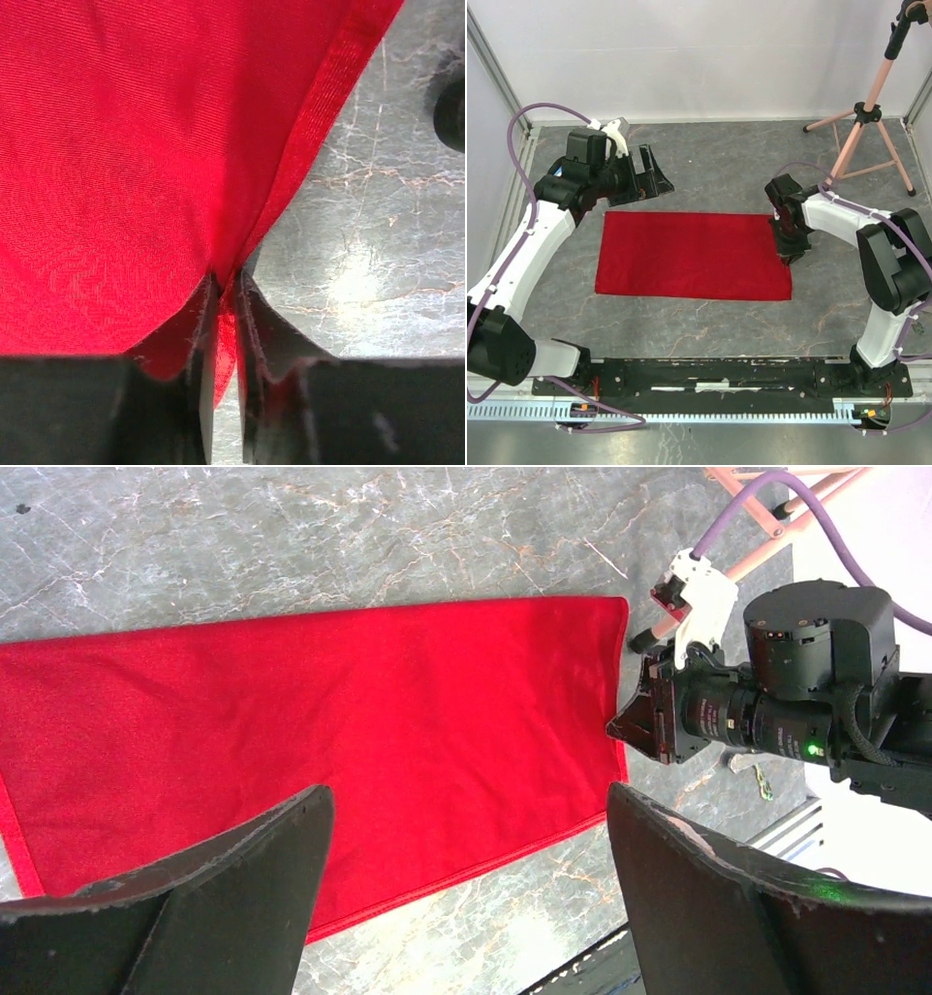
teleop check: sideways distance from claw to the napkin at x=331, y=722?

3.9 in to the left

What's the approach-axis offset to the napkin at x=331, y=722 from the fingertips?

~5.6 in

